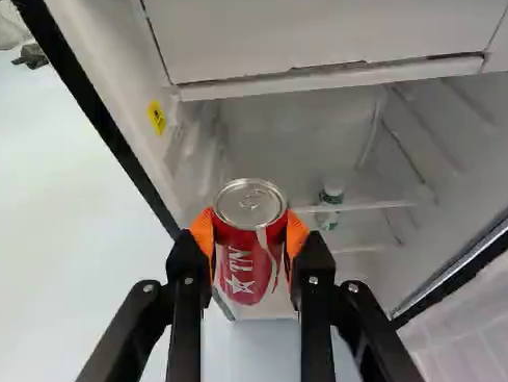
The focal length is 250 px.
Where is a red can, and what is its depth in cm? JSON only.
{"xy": [250, 205], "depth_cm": 19.8}
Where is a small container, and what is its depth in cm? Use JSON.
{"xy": [331, 194], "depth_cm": 51.5}
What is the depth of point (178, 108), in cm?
31.7
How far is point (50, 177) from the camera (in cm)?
118.6
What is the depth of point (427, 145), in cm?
44.3
